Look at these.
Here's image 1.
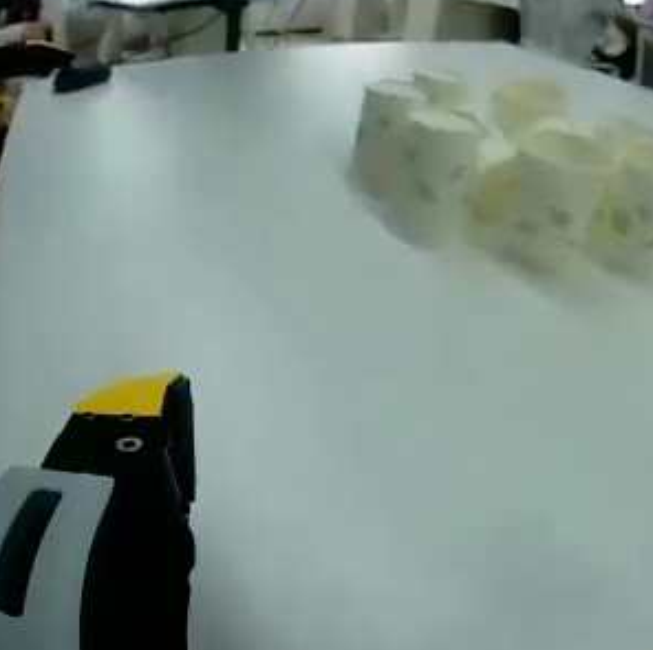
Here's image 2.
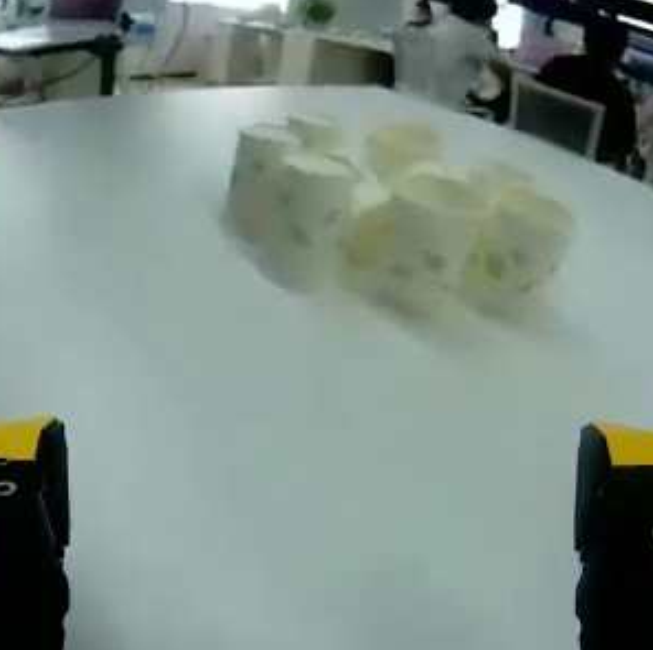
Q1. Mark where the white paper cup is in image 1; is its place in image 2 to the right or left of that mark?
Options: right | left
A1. left

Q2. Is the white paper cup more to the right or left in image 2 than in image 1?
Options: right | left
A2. left

